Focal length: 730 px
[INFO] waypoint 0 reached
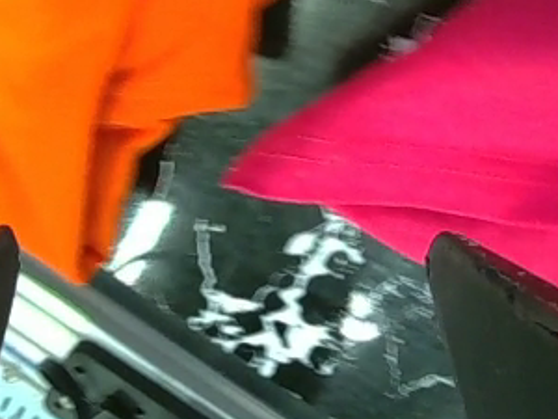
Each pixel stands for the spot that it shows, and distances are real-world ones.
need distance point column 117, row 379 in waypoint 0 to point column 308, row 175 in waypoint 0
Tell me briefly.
Close to 22.4 cm.
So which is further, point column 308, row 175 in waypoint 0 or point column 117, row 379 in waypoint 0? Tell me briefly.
The more distant is point column 117, row 379 in waypoint 0.
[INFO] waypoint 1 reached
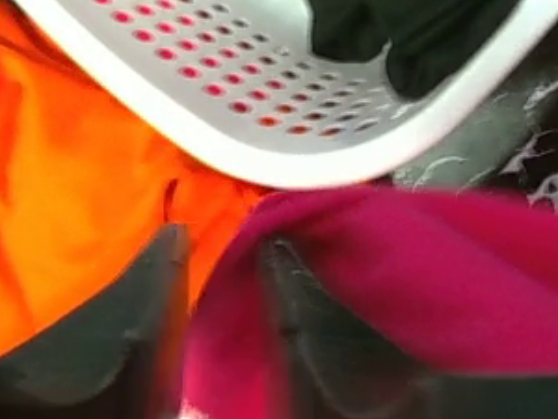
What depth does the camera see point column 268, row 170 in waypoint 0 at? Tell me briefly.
Maybe 22.8 cm.
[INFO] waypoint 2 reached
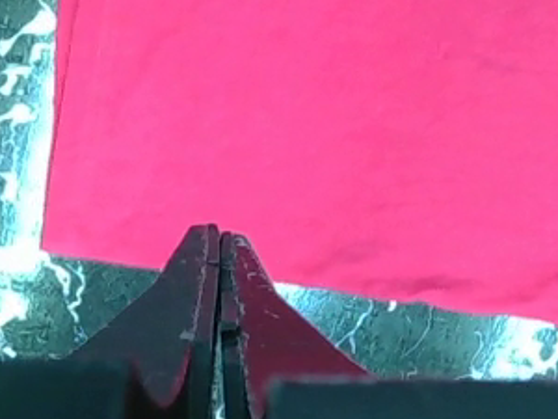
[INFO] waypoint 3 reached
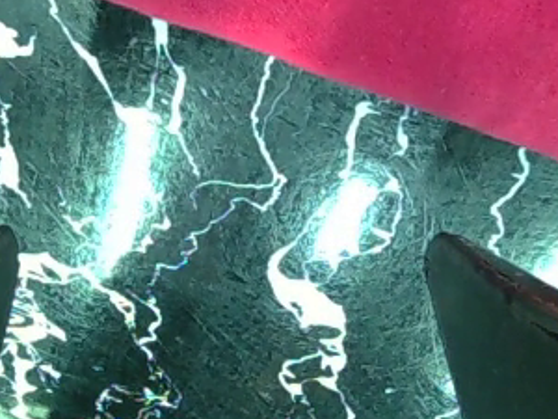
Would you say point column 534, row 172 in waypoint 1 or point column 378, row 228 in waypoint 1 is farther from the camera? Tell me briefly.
Point column 534, row 172 in waypoint 1 is farther.
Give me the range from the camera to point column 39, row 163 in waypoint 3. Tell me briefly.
Roughly 17.8 cm.
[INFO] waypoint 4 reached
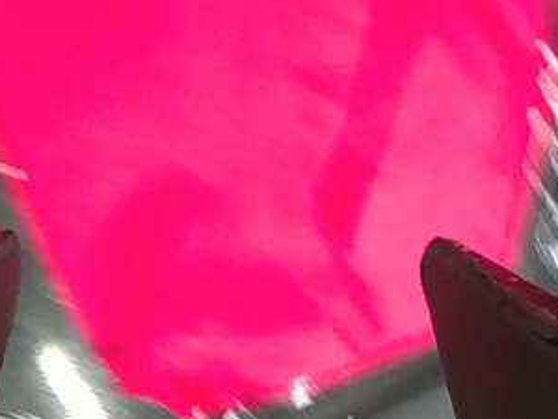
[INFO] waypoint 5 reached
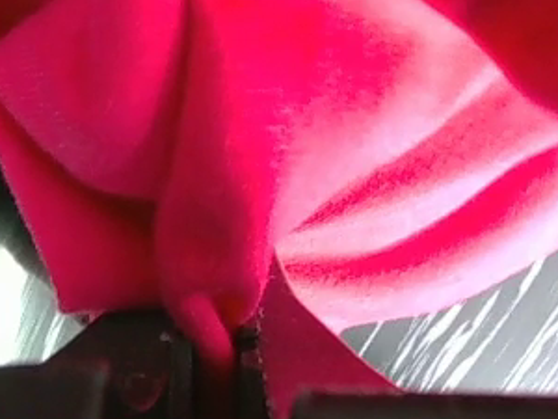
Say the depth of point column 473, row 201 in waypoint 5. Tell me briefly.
16.7 cm, roughly.
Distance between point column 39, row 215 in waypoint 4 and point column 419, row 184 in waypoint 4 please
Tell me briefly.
Approximately 17.4 cm.
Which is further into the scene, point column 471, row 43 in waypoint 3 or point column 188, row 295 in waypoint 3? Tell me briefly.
It's point column 188, row 295 in waypoint 3.
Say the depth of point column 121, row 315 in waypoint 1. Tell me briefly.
Around 9.6 cm.
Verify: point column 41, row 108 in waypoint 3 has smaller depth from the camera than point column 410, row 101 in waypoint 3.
no
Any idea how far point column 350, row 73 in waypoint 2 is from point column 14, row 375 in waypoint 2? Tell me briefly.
I get 33.9 cm.
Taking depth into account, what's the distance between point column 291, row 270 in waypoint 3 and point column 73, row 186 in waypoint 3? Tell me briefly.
Approximately 6.0 cm.
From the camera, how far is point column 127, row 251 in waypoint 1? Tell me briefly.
I'd say 30.1 cm.
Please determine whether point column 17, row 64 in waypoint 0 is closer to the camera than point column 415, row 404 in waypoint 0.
yes
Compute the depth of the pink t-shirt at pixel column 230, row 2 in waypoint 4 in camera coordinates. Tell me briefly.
It's 26.4 cm away.
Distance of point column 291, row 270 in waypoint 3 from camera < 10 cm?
no
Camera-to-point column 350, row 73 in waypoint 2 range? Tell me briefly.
36.0 cm from the camera.
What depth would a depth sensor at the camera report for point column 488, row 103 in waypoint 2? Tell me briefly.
It's about 37.0 cm away.
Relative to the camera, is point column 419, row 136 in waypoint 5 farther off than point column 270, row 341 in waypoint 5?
yes
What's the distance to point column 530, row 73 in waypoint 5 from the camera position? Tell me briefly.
Around 11.8 cm.
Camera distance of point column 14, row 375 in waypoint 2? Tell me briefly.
Close to 3.3 cm.
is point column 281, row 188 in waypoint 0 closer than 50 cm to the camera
yes
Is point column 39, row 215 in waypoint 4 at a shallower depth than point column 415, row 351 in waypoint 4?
yes
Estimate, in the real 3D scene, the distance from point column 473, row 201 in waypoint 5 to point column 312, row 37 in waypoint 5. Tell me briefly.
They're about 7.6 cm apart.
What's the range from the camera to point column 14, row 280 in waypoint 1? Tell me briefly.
Close to 36.1 cm.
